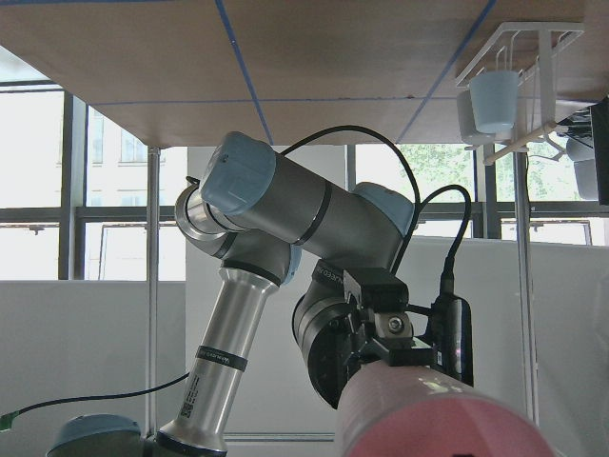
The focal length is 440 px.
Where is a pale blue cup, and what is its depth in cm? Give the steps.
Location: (493, 89)
Opposite edges: (493, 71), (493, 132)
Apparent size = 132 − 71 = 61 px
Physical size ≈ 9.5 cm
Depth = focal length × physical size ÷ apparent size = 440 × 9.5 ÷ 61 = 68.5 cm
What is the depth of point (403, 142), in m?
1.389
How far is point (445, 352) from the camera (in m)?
0.361
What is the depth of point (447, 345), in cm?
36.1
